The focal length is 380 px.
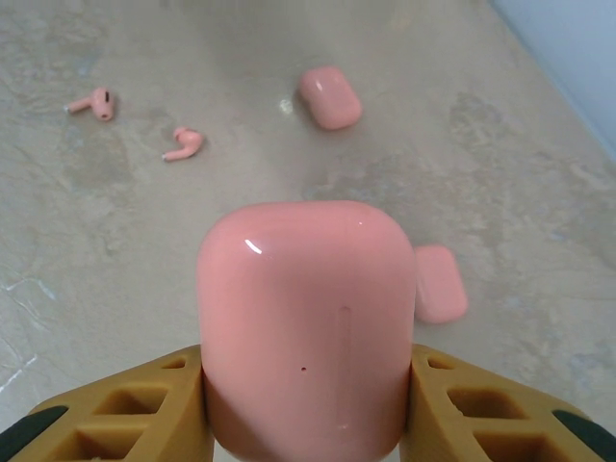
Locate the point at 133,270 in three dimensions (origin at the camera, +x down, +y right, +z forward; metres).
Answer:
(0.027, -0.112, 0.245)

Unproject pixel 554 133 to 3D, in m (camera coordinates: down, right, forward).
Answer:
(-0.109, 0.285, 0.429)

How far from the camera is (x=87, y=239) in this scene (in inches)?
9.63

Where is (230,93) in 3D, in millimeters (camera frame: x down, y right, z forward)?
(-114, -64, 321)

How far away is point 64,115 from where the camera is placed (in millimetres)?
272

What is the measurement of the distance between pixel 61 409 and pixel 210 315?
0.093 feet

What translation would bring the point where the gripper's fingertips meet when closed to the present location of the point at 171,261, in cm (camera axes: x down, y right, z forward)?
(-1.2, -9.1, 16.1)

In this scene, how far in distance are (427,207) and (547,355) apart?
15.7cm

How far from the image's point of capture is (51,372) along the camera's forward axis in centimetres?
21.2

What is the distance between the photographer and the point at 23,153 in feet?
0.83

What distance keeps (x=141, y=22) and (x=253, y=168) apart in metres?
0.17

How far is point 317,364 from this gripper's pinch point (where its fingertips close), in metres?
0.02

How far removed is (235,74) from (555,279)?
1.127 ft

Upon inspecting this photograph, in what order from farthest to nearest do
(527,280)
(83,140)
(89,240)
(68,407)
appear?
(527,280)
(83,140)
(89,240)
(68,407)

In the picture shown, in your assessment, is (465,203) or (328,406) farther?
(465,203)

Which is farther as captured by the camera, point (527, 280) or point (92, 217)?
point (527, 280)

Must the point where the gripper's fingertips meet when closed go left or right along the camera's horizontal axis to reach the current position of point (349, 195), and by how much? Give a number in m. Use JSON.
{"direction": "right", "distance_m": 0.036}

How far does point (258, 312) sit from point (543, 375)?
1.064 ft

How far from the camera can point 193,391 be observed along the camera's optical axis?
0.07 m

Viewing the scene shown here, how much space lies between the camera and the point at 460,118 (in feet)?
1.28

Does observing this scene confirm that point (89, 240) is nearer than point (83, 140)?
Yes

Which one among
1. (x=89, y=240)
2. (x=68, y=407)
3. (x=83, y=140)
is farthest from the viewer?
(x=83, y=140)

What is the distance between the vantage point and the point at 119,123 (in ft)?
0.92

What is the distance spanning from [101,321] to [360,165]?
0.23 meters

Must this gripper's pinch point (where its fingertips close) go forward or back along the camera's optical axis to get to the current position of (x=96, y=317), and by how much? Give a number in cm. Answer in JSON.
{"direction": "forward", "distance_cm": 13.6}

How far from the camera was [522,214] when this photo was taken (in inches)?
14.39

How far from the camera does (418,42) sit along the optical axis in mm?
420
